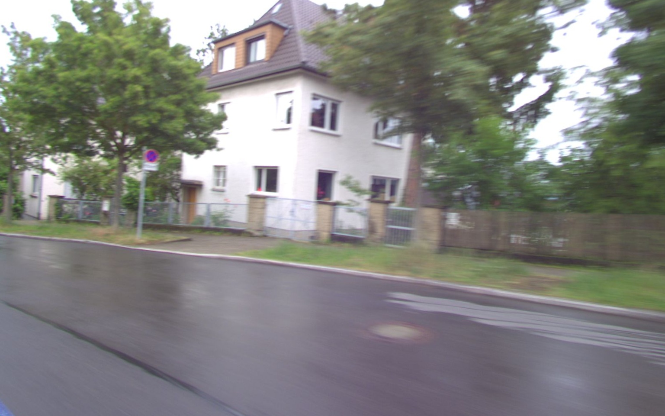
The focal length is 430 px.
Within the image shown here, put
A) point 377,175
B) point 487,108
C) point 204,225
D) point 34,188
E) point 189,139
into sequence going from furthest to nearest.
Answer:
1. point 34,188
2. point 377,175
3. point 204,225
4. point 189,139
5. point 487,108

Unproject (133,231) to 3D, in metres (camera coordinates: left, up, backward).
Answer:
(7.43, -0.83, -16.10)

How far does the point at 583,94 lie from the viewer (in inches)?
440

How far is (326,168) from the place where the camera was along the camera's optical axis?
18.4 metres

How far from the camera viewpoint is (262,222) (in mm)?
16250

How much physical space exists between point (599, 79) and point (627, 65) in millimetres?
5976

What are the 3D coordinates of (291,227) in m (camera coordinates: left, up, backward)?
(1.49, -0.67, -15.65)

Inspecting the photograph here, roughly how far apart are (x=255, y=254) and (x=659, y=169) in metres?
9.76

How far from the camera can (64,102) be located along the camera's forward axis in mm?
12302

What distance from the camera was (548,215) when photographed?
10.4 m

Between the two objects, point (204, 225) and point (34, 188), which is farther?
point (34, 188)

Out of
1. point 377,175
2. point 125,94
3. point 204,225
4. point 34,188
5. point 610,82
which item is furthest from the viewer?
point 34,188

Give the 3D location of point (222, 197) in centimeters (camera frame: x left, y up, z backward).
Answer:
(533, 49, -2082)

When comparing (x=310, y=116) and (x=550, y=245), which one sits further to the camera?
(x=310, y=116)

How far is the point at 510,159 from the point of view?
37.4 feet

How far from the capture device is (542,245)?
10.5 meters

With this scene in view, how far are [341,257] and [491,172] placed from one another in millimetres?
4689

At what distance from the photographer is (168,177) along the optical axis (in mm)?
25520

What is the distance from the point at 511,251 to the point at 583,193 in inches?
115

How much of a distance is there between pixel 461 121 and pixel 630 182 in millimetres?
6474

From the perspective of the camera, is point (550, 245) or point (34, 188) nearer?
point (550, 245)

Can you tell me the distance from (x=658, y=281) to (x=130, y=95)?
1292 centimetres

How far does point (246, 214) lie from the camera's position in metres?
16.4
